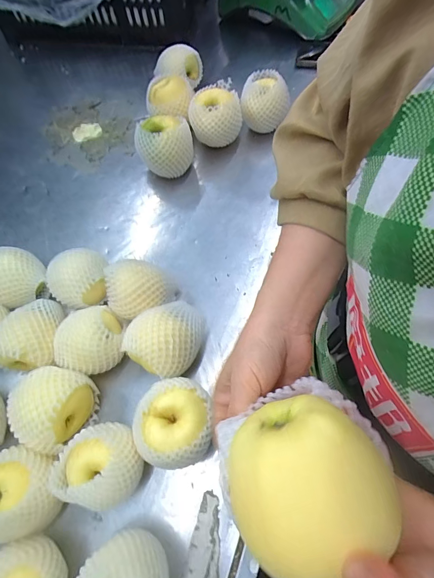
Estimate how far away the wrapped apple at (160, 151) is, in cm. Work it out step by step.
Edges: (164, 115), (165, 178)
Actual size ~ 11.3 cm
Apparent size = sqrt((165 - 164)**2 + (178 - 115)**2) = 63 px
Focal length ~ 330 px
Depth = focal length * actual size / apparent size = 330 * 11.3 / 63 = 59.2 cm
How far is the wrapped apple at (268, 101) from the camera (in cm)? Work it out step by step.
Edges: (267, 69), (266, 134)
Actual size ~ 12.5 cm
Apparent size = sqrt((267 - 266)**2 + (134 - 69)**2) = 65 px
Depth = focal length * actual size / apparent size = 330 * 12.5 / 65 = 63.5 cm
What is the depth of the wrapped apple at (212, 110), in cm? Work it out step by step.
Edges: (217, 81), (217, 148)
Actual size ~ 12.6 cm
Apparent size = 148 - 81 = 67 px
Depth = focal length * actual size / apparent size = 330 * 12.6 / 67 = 62.1 cm
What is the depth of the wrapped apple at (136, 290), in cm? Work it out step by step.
Edges: (106, 290), (177, 290)
Actual size ~ 10.2 cm
Apparent size = 177 - 106 = 71 px
Depth = focal length * actual size / apparent size = 330 * 10.2 / 71 = 47.4 cm
